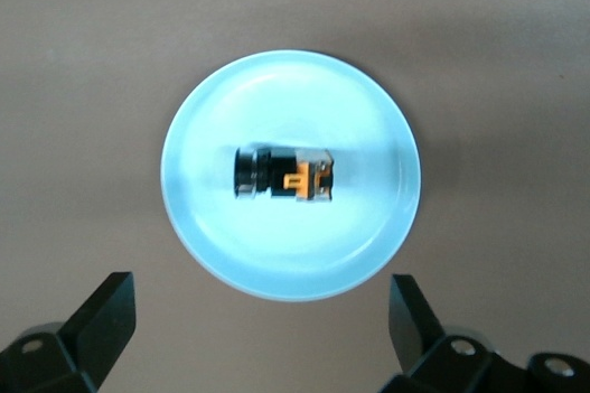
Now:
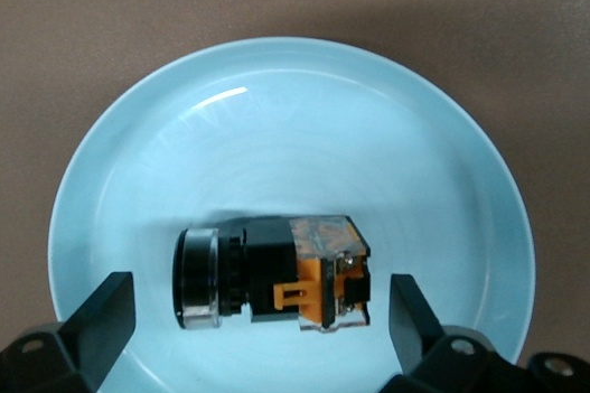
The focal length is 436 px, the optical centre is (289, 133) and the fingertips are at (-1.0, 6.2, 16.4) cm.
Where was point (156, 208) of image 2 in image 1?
[221, 139]
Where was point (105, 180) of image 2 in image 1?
[193, 122]
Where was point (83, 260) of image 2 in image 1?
[180, 164]
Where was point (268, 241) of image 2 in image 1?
[282, 155]
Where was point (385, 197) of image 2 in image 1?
[347, 139]
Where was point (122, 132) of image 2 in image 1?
[206, 96]
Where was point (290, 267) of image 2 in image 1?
[293, 166]
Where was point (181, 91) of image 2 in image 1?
[239, 75]
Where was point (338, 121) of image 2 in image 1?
[324, 96]
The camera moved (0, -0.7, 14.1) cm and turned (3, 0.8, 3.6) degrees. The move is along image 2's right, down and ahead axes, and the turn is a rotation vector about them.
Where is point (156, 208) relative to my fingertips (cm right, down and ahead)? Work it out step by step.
Same point in image 1: (221, 139)
Lens distortion: small
With the camera's turn undone = (221, 139) rotated by (-3, -0.8, -3.6) degrees = (216, 166)
Shift in x = 216 - 156 = 60 px
Pixels from centre = 216 - 289 = -73 px
Depth = (focal length * move right - pixels from centre * move ahead) / shift = (436 * 0 - (-73) * 14.1) / 60 = (0 - (-1029.3)) / 60 = 1029.3 / 60 = 17.2 cm
Right of the camera = (x - centre x) * depth / focal length = (156 - 289) * 17.2 / 436 = -5.2 cm
Down from the camera = (y - centre y) * depth / focal length = (208 - 133) * 17.2 / 436 = 3.0 cm
Offset = (right, down, depth) - fingertips = (-5.2, 3.0, 17.2) - (-1.0, 6.2, 16.4) = (-4.2, -3.2, 0.8) cm
Would closing now pinch that exact spot? no
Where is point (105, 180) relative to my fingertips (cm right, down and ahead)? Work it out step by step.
Same point in image 1: (193, 122)
Lens distortion: small
With the camera's turn undone = (193, 122) rotated by (-3, -0.8, -3.6) degrees = (187, 151)
Shift in x = 187 - 105 = 82 px
Pixels from centre = 187 - 289 = -102 px
Depth = (focal length * move right - pixels from centre * move ahead) / shift = (436 * 0 - (-102) * 14.1) / 82 = (0 - (-1438.2)) / 82 = 1438.2 / 82 = 17.5 cm
Right of the camera = (x - centre x) * depth / focal length = (105 - 289) * 17.5 / 436 = -7.4 cm
Down from the camera = (y - centre y) * depth / focal length = (180 - 133) * 17.5 / 436 = 1.9 cm
Offset = (right, down, depth) - fingertips = (-7.4, 1.9, 17.5) - (-1.0, 6.2, 16.4) = (-6.4, -4.3, 1.1) cm
Would closing now pinch that exact spot? no
